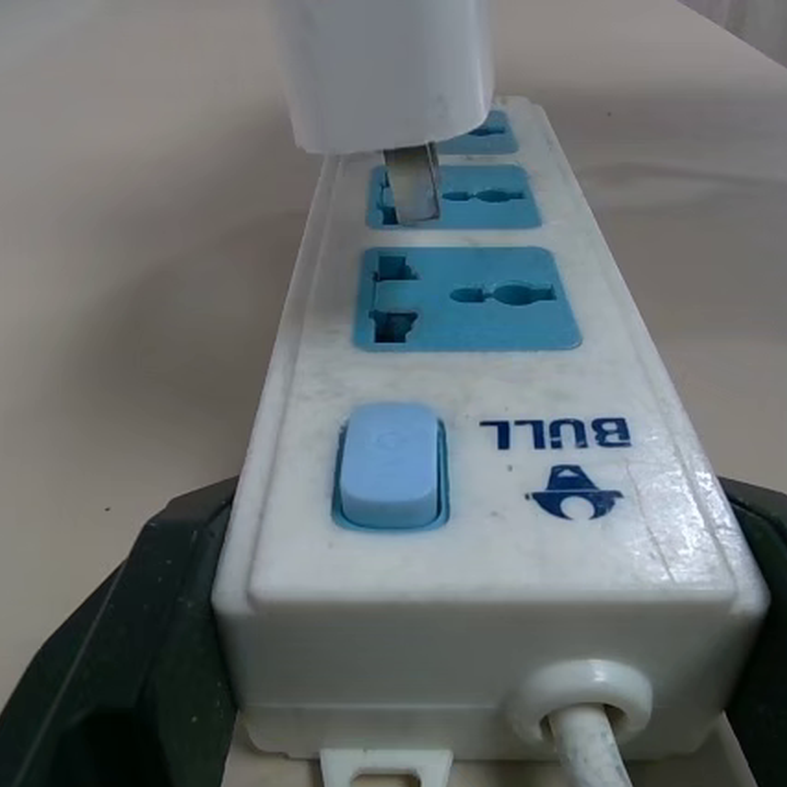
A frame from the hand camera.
<question>When a scanner sweeps this picture from top to bottom, does it reach the blue switch earlier than the charger?</question>
<answer>No.</answer>
<question>Cropping in from just one edge, from which edge, top or bottom, would the charger survive longer than the blue switch?</question>
<answer>Bottom.</answer>
